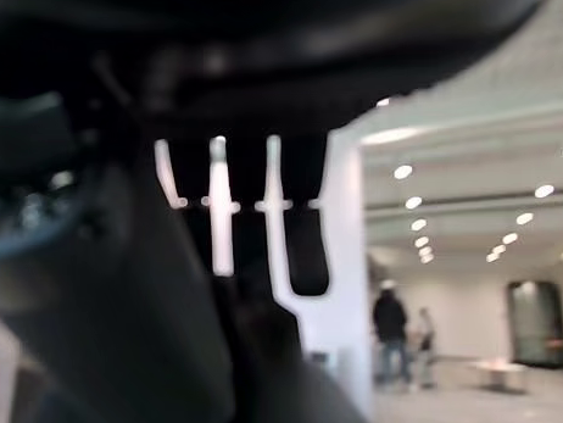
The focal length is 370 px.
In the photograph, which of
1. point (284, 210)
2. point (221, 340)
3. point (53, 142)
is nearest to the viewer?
point (53, 142)

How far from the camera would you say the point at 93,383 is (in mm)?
63

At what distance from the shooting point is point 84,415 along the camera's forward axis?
0.219 feet

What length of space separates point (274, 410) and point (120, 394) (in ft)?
0.102

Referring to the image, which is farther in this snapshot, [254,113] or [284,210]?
[284,210]

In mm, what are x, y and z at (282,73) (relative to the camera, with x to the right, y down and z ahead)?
(0, -21, 56)

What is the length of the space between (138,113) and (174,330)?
0.038m

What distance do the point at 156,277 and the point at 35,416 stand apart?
0.056 metres

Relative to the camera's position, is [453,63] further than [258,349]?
No

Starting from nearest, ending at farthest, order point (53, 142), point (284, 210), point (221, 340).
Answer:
point (53, 142)
point (221, 340)
point (284, 210)

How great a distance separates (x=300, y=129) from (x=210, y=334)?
46 mm

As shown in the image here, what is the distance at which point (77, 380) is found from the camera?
0.061 metres

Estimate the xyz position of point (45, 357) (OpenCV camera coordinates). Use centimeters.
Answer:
(-3.9, 2.4, 5.8)

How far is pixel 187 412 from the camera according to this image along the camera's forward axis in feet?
0.239

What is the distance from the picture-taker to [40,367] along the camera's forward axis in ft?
0.195

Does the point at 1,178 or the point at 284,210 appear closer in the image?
the point at 1,178

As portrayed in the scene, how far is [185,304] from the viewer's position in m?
0.067

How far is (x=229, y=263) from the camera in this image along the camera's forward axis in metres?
0.124

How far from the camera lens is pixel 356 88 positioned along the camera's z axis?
6.2cm

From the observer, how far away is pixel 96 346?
0.059m

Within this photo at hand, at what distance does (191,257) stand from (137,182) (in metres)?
0.020

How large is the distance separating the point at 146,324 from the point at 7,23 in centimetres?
4.9

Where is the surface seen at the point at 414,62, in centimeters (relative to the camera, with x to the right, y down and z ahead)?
(2.1, -2.3, 6.0)
